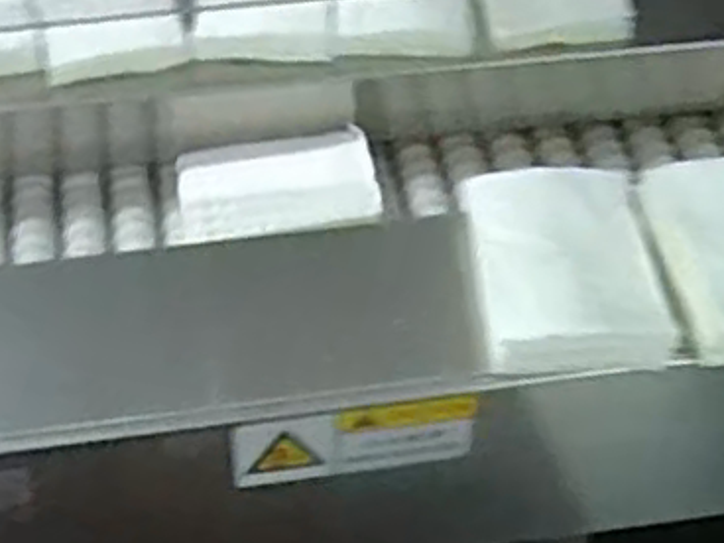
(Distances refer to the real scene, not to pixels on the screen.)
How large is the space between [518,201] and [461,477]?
0.724 m

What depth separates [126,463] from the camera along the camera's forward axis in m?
1.155

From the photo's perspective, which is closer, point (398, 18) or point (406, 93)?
point (398, 18)

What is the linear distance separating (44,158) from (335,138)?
169mm

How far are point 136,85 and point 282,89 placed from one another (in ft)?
0.263

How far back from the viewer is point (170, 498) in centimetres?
117.4

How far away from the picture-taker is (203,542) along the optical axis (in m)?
1.185

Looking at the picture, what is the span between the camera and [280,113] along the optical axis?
0.657 m

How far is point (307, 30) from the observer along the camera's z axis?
0.622 metres

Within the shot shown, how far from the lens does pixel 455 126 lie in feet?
2.225

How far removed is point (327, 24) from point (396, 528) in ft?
2.327

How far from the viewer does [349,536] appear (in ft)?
3.958

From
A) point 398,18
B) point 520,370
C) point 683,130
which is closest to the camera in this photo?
point 520,370

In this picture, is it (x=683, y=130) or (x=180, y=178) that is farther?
(x=683, y=130)

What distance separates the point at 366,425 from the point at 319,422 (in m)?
0.020

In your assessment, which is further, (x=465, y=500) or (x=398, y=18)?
(x=465, y=500)

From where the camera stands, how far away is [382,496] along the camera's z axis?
3.962 ft

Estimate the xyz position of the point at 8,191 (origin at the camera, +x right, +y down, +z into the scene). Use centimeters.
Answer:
(-19.7, -4.5, 64.8)

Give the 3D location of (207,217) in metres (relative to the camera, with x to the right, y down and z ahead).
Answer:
(-0.081, -0.028, 0.608)

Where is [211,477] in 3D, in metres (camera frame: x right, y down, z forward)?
(-0.153, 0.210, 1.180)

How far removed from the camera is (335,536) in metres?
1.205

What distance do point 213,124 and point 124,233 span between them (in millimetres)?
83

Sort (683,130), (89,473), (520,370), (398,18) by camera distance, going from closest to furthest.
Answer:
(520,370) → (398,18) → (683,130) → (89,473)
